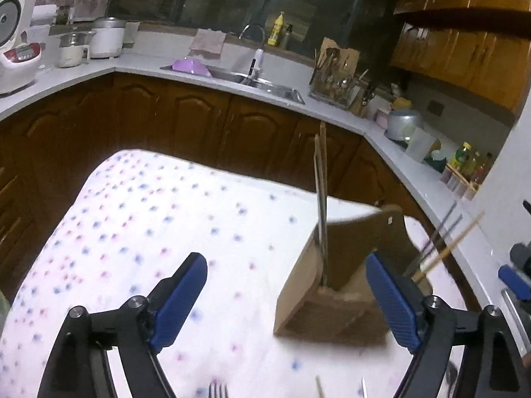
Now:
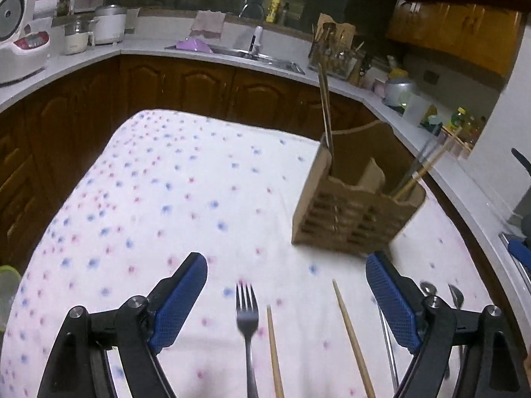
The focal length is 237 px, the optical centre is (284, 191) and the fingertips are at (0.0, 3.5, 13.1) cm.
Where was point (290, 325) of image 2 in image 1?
out of view
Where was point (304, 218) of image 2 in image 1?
[287, 319]
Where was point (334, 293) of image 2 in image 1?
[316, 391]
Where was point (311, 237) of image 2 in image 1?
[295, 332]
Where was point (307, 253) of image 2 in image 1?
[290, 346]
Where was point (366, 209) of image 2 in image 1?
[360, 313]
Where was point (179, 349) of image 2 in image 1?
out of view
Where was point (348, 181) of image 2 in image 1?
[342, 282]
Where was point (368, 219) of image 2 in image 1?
[361, 320]
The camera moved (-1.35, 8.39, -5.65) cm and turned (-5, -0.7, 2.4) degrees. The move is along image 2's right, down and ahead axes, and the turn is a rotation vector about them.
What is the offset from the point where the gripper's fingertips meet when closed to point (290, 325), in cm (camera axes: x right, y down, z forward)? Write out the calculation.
Match in image 1: out of view, so can't triangulate
Depth by eye ≈ 22.8 cm
Right of the camera ≈ 0.7 cm
Down from the camera ≈ 14.6 cm
Offset = (right, down, depth) − fingertips = (0.7, 14.6, 22.8) − (0.0, 3.5, 13.1) = (0.7, 11.1, 9.7) cm
Between the fingers? no
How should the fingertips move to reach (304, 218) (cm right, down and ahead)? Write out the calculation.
Match in image 1: (287, 319)
Lens distortion: too large to triangulate
Depth by eye ≈ 29.6 cm
Right of the camera = (x − centre x) × depth / focal length = (304 − 284) × 29.6 / 237 = 2.5 cm
Down from the camera = (y − centre y) × depth / focal length = (218 − 191) × 29.6 / 237 = 3.4 cm
Offset = (right, down, depth) − fingertips = (2.5, 3.4, 29.6) − (0.0, 3.5, 13.1) = (2.5, -0.1, 16.5) cm
Between the fingers? no
